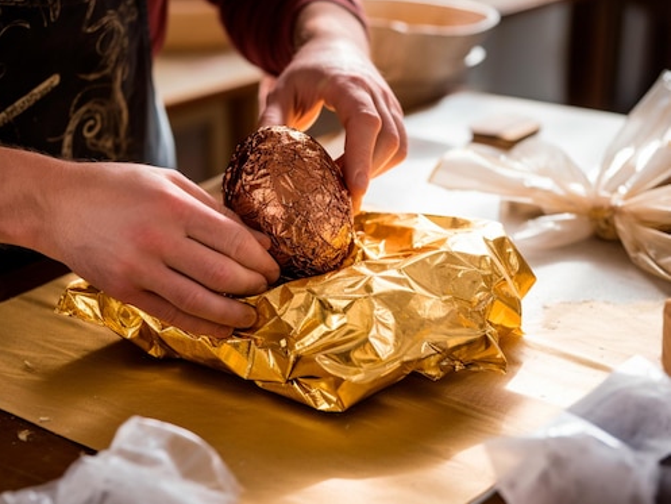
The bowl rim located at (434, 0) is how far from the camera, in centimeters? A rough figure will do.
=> Its depth is about 188cm.
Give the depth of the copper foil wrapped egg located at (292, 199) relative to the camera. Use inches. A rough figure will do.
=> I'd say 46in.
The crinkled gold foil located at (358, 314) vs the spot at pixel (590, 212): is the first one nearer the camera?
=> yes
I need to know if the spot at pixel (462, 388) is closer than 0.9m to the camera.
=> no
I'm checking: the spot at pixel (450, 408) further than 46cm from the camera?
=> yes
